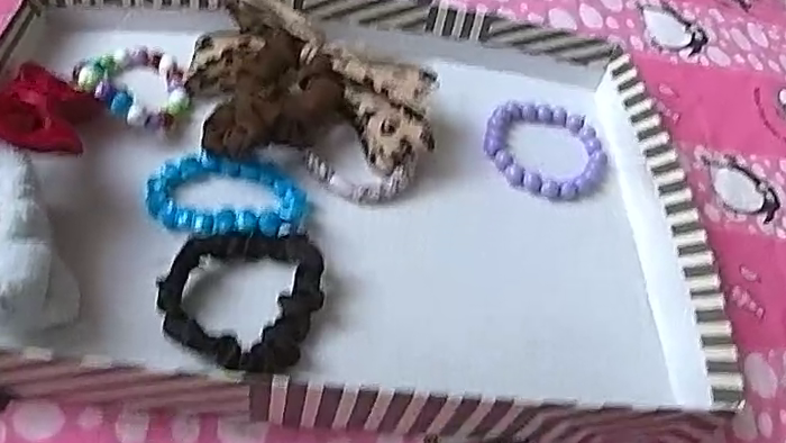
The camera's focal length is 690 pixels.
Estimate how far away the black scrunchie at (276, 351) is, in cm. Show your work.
Actual span ≈ 6.2 cm
Edges: (157, 303), (323, 303)
Span in pixels = 323 − 157 = 166 px
Depth = focal length × actual span ÷ span in pixels = 690 × 6.2 ÷ 166 = 25.8 cm
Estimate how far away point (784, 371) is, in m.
0.281
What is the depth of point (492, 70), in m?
0.367
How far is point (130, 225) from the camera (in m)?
0.284
